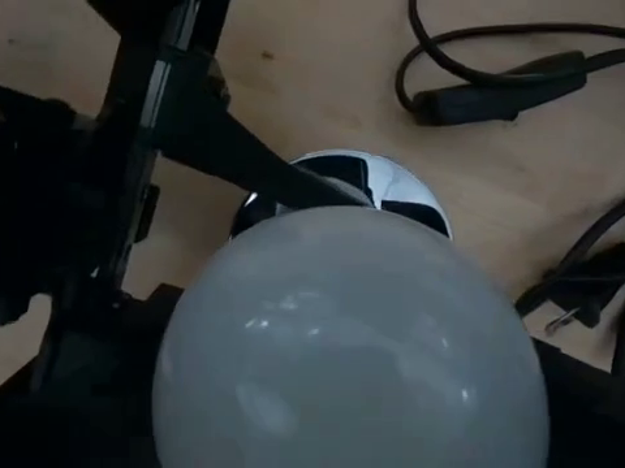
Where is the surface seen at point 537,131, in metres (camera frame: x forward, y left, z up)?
(0.189, -0.096, 0.044)

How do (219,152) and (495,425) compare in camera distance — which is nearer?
(495,425)

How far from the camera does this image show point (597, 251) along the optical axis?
0.648ft

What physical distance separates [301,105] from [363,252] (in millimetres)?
137

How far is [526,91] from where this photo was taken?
179mm

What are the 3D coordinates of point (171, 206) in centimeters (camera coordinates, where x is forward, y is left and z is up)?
(19.8, 6.8, 1.3)

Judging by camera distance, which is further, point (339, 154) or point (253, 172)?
point (339, 154)

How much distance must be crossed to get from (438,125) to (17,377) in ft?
0.584

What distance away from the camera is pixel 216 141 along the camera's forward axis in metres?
0.115

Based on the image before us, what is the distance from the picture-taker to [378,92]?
0.188 metres

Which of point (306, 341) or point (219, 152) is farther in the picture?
point (219, 152)

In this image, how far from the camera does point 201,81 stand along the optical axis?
0.108m

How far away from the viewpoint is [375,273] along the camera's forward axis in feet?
0.214

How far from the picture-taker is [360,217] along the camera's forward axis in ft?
0.243

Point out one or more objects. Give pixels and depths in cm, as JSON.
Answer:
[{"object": "globe", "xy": [349, 345], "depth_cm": 6.1}]

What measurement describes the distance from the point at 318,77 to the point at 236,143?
8.6 centimetres

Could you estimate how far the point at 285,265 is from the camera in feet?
0.216

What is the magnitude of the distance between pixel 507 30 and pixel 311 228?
0.528 feet
